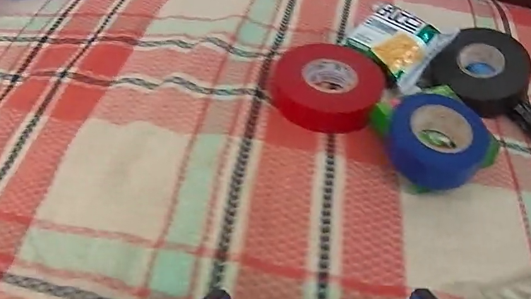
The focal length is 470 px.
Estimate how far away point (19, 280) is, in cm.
19.9
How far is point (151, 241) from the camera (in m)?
0.227
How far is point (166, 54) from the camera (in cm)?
32.8
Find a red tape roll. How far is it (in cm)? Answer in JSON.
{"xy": [324, 86], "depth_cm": 29.8}
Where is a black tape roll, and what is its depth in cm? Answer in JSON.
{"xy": [486, 66], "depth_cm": 32.0}
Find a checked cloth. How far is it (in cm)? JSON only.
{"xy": [89, 160], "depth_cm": 25.6}
